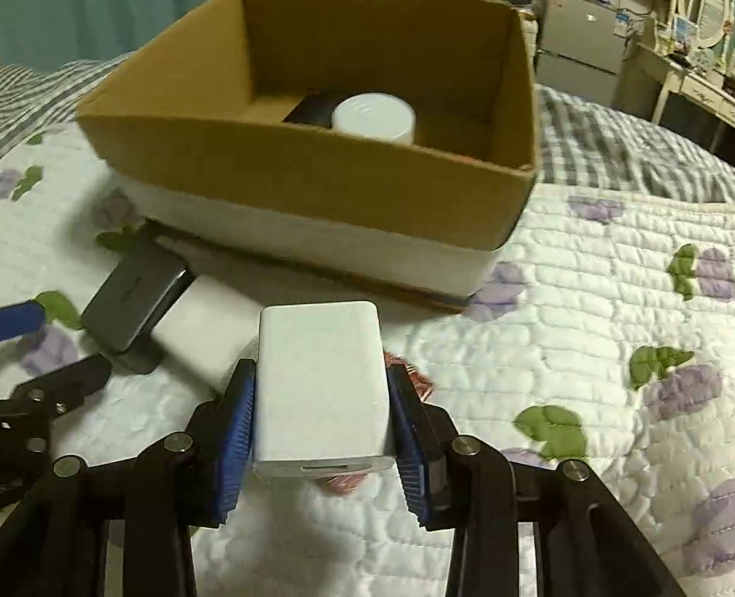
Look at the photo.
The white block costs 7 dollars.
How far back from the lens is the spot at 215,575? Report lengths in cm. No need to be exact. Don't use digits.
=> Twelve centimetres.
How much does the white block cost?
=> 7 dollars
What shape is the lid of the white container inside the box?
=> Round
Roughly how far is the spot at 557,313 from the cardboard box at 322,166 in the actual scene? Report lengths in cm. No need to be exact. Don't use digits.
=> Fifteen centimetres.
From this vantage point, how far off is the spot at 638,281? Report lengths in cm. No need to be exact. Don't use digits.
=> Twenty-one centimetres.
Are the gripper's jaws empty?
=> No
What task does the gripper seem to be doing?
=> Picking up a white charger-like block
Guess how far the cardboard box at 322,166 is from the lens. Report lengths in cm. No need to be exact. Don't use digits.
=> Thirteen centimetres.
